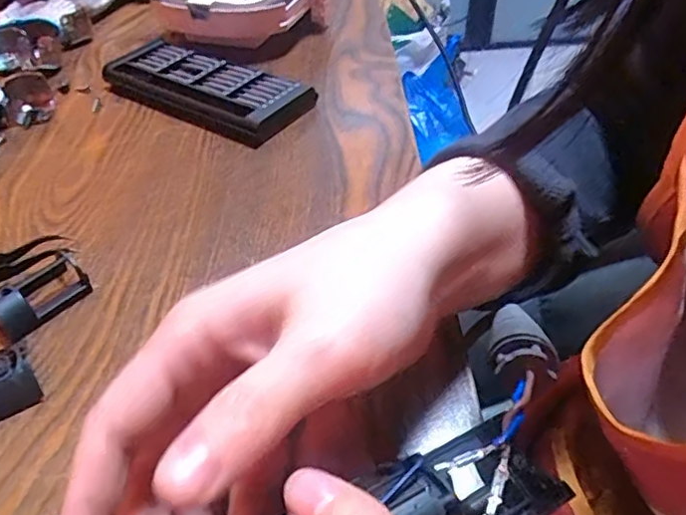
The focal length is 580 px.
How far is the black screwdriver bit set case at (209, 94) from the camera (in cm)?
42.8
